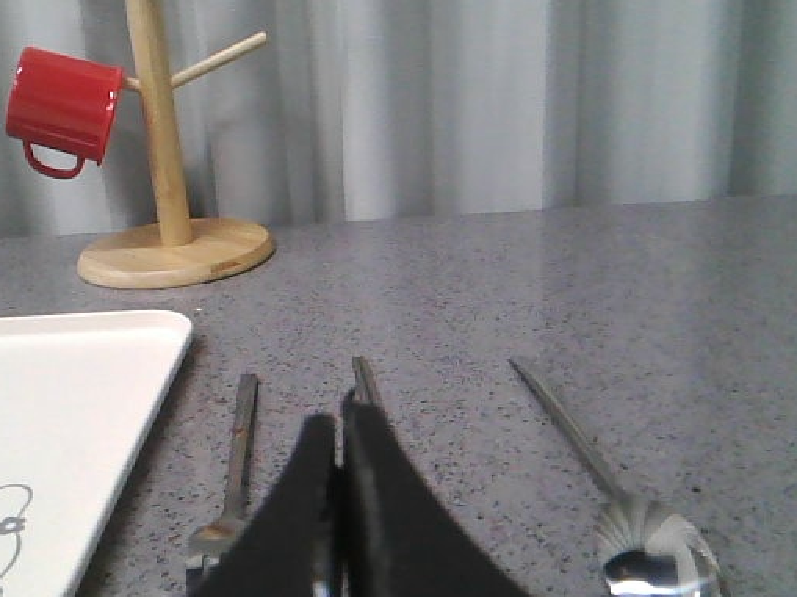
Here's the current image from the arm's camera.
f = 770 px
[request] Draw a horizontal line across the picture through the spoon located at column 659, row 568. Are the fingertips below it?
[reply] no
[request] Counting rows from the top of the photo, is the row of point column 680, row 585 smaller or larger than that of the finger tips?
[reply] larger
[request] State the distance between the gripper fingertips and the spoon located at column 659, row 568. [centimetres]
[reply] roughly 17.4 centimeters
